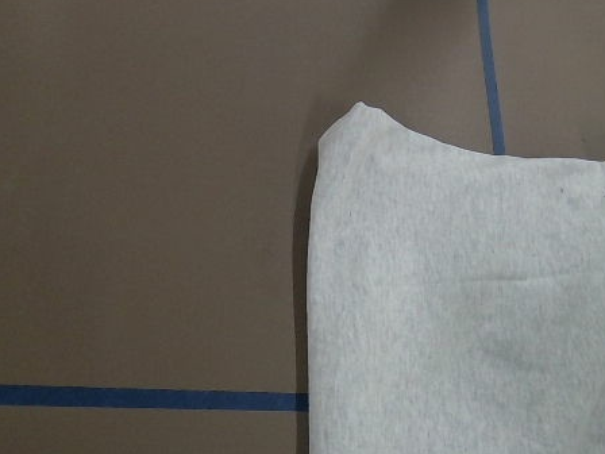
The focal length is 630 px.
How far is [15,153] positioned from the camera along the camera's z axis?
360 millimetres

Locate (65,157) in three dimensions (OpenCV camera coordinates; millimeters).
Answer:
(-136, -40, 368)

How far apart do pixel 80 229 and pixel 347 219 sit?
6.30 inches

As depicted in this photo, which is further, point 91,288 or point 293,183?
point 293,183

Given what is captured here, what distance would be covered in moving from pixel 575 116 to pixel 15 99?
401 millimetres

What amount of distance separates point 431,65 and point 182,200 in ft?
0.717

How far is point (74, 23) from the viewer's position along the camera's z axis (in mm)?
402

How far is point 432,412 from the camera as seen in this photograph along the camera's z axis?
0.368 meters

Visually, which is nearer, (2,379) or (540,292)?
(2,379)

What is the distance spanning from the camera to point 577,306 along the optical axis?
1.398 ft

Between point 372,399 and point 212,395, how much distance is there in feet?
0.301

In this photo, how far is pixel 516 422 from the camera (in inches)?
14.99

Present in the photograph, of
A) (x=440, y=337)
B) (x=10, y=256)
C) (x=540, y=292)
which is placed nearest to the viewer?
(x=10, y=256)

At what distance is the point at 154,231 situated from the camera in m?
0.365

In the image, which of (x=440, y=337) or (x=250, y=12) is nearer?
(x=440, y=337)

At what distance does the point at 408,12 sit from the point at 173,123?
20.9 cm

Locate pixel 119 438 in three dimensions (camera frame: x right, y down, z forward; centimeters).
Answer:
(-9.3, 10.8, 31.9)

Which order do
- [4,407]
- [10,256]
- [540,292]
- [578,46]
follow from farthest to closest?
[578,46] → [540,292] → [10,256] → [4,407]

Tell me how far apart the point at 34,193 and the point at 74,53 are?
0.097 m

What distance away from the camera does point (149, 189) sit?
374 millimetres

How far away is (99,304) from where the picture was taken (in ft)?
1.121

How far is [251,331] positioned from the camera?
35.9cm

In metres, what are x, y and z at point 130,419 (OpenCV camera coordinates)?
(-0.089, 0.100, 0.324)
